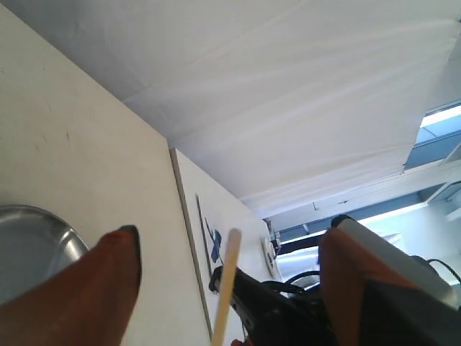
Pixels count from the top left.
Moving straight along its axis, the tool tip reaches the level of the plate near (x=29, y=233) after 10.2 in.
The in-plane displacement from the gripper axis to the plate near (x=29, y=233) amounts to 9.3 in to the left and 6.3 in down.
